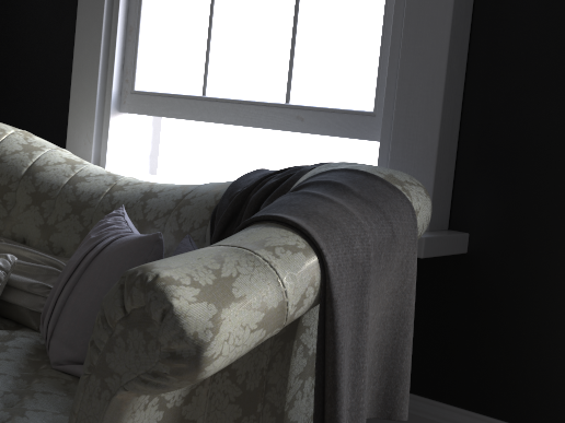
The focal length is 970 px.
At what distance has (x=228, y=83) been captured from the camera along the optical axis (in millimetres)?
3841

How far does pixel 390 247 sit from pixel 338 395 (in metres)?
0.37

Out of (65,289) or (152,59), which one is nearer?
(65,289)

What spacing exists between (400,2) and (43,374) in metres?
1.67

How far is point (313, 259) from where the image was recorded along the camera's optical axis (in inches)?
77.4

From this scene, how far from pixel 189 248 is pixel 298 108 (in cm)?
96

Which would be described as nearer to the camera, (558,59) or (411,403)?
(558,59)

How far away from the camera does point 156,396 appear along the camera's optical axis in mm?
1915

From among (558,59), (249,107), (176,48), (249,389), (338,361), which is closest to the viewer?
(338,361)

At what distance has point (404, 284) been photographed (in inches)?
88.7

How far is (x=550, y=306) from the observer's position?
3.09m

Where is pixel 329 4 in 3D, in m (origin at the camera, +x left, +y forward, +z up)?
(-0.17, 3.54, 0.76)

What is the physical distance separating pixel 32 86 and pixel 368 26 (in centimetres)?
194

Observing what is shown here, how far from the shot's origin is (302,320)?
229 centimetres

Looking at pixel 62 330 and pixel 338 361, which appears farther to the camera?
pixel 62 330

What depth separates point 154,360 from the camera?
179cm

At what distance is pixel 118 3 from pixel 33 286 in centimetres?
145

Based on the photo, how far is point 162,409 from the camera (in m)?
1.96

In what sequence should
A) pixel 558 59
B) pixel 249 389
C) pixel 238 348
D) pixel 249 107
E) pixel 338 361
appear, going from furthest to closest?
pixel 249 107, pixel 558 59, pixel 249 389, pixel 338 361, pixel 238 348

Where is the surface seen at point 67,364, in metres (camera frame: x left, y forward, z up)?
(0.62, 2.78, -0.44)

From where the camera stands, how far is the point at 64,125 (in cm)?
450

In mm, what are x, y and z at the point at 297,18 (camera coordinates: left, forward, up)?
(-55, 3616, 726)

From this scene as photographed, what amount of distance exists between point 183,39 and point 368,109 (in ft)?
3.15
